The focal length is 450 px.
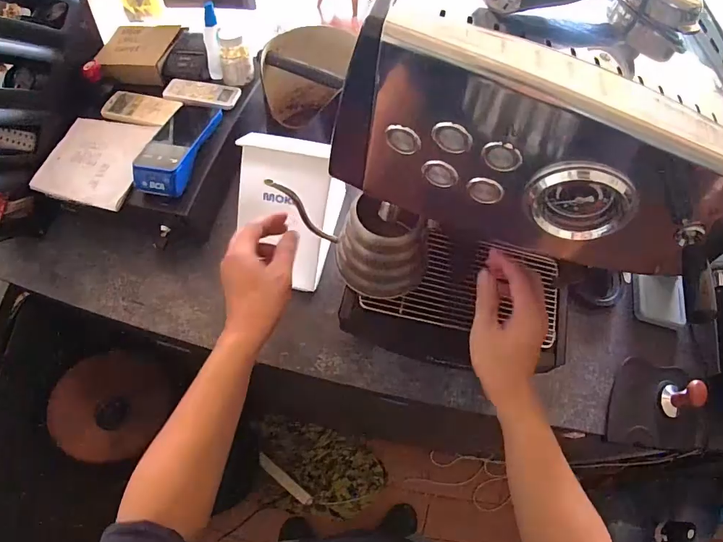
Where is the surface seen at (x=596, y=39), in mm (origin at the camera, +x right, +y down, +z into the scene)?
(144, -148, 222)

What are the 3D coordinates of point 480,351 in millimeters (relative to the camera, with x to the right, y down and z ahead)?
(110, 74, 398)

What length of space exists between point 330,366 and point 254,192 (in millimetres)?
262

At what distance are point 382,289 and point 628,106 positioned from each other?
1.219 ft

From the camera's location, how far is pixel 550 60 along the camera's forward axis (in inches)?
7.39

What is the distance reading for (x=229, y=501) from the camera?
1256 mm

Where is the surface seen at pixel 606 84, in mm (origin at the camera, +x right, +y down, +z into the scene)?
(122, -96, 186)

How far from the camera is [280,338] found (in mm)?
635

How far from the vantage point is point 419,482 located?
132.4 cm

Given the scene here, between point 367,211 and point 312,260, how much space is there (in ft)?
0.592

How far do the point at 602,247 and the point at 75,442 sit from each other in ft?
3.349

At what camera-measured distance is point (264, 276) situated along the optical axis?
17.18 inches

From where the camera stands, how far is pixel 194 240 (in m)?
0.715

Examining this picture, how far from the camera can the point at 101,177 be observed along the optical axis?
59.5 centimetres

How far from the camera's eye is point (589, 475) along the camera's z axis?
98.4cm

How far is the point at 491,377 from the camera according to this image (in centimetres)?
39.2
